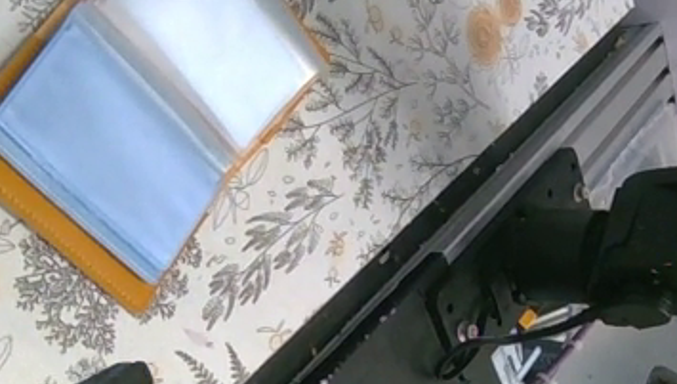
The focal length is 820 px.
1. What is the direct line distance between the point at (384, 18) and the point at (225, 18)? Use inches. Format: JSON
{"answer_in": 5.5}
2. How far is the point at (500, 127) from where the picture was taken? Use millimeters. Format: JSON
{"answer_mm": 561}
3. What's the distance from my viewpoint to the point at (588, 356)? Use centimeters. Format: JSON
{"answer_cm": 64.6}
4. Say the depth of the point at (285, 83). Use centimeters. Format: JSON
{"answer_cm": 38.1}
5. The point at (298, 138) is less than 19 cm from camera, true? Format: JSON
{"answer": false}
